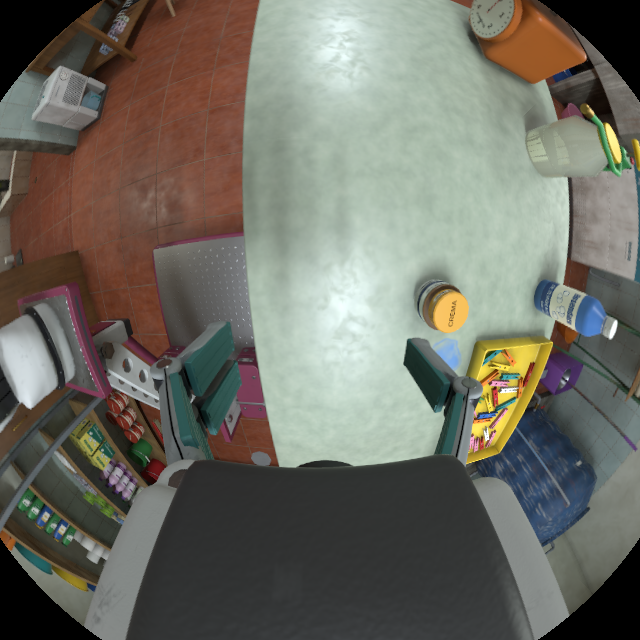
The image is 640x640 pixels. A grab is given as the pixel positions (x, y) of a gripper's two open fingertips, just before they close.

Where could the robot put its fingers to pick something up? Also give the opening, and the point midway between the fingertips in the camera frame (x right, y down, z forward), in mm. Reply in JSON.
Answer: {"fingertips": [[424, 329], [455, 280]], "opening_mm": 90, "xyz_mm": [182, -22, 320]}

